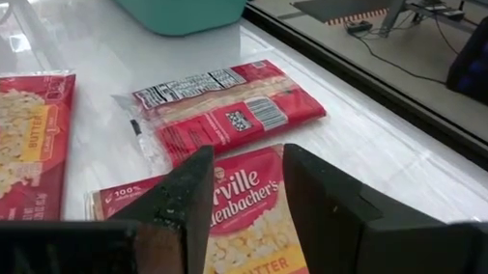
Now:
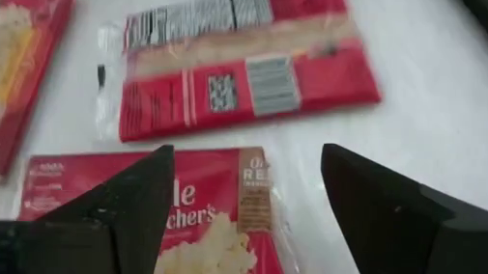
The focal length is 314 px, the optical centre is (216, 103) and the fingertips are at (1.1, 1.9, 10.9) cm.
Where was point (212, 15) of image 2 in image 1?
[204, 83]
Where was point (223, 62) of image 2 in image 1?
[230, 104]
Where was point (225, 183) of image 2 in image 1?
[274, 164]
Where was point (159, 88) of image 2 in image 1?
[192, 125]
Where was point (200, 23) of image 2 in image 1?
[198, 88]
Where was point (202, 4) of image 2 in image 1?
[192, 79]
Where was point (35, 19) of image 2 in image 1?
[46, 98]
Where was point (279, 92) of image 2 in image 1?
[273, 115]
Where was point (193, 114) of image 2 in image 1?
[226, 135]
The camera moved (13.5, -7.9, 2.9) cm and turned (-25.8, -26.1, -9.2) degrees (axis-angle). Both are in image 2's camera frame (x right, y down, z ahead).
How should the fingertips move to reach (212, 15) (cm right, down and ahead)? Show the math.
In image 1: (204, 83)
Lens distortion: small
With the camera's turn undone = (204, 83) rotated by (25.8, 26.1, 9.2) degrees = (386, -76)
Shift in x = 386 - 212 = 174 px
Pixels from centre = 386 - 216 = 170 px
Depth = (focal length * move right - pixels from centre * move ahead) / shift = (314 * 13.5 - 170 * 2.9) / 174 = (4239 - 493) / 174 = 3746 / 174 = 21.5 cm
Right of the camera = (x - centre x) * depth / focal length = (212 - 216) * 21.5 / 314 = -0.3 cm
Down from the camera = (y - centre y) * depth / focal length = (15 - 103) * 21.5 / 314 = -6.0 cm
Offset = (right, down, depth) - fingertips = (-0.3, -6.0, 21.5) - (1.1, 1.9, 10.9) = (-1.4, -7.9, 10.6) cm
Is that point where the fingertips would close? no
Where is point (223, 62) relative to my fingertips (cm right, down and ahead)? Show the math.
In image 1: (230, 104)
Lens distortion: small
With the camera's turn undone = (230, 104) rotated by (25.8, 26.1, 9.2) degrees = (415, -44)
Shift in x = 415 - 223 = 192 px
Pixels from centre = 415 - 216 = 199 px
Depth = (focal length * move right - pixels from centre * move ahead) / shift = (314 * 13.5 - 199 * 2.9) / 192 = (4239 - 577.1) / 192 = 3661.9 / 192 = 19.1 cm
Right of the camera = (x - centre x) * depth / focal length = (223 - 216) * 19.1 / 314 = 0.4 cm
Down from the camera = (y - centre y) * depth / focal length = (62 - 103) * 19.1 / 314 = -2.5 cm
Offset = (right, down, depth) - fingertips = (0.4, -2.5, 19.1) - (1.1, 1.9, 10.9) = (-0.7, -4.4, 8.2) cm
Is that point where the fingertips would close? no
